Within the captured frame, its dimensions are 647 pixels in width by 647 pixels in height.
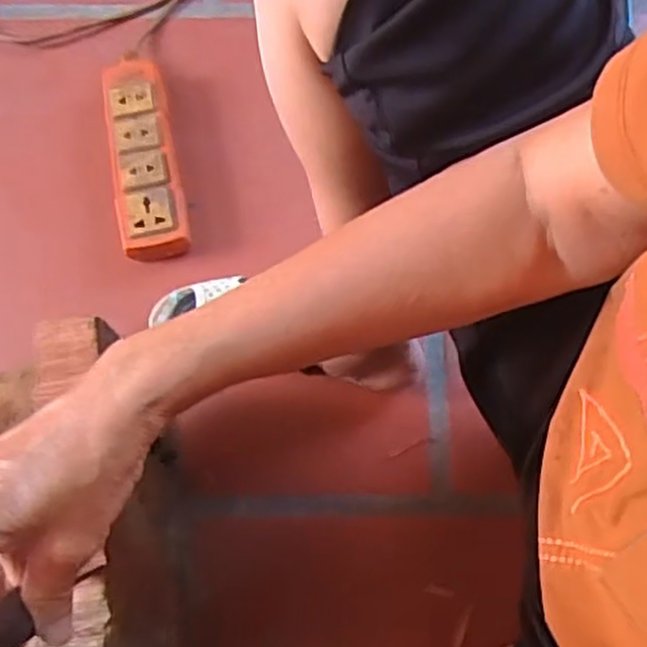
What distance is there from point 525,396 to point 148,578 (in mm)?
290

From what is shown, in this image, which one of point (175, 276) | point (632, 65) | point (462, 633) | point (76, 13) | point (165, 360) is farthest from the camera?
point (76, 13)

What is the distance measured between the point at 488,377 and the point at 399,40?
21.2 cm

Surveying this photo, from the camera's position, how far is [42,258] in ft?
2.470

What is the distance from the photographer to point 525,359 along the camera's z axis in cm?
43.4

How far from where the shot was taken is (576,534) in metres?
0.352

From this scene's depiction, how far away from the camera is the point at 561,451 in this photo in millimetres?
372

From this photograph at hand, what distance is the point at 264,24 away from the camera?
37.4cm

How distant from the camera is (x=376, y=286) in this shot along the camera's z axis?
338 mm

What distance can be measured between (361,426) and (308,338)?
34.5 centimetres

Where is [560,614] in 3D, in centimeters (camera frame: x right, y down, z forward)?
(11.7, 14.4, 36.0)

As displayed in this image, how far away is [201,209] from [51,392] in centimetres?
33.0

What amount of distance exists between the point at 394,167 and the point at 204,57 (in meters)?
0.475

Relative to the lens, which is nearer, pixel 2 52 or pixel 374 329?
pixel 374 329

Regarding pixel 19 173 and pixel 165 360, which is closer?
pixel 165 360

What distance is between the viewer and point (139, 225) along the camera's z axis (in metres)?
0.701

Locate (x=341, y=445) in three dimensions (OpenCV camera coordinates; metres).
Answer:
(0.017, 0.108, 0.658)

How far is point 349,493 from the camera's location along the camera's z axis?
657 millimetres

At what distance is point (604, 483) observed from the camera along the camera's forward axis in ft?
1.112

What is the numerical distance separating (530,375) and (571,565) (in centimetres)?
11.8

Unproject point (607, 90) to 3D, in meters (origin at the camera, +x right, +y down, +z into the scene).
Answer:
(0.109, -0.089, 0.286)

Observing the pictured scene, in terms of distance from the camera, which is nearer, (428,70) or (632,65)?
(632,65)

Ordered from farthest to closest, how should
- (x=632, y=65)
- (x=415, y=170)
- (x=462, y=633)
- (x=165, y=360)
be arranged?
(x=462, y=633) → (x=415, y=170) → (x=165, y=360) → (x=632, y=65)
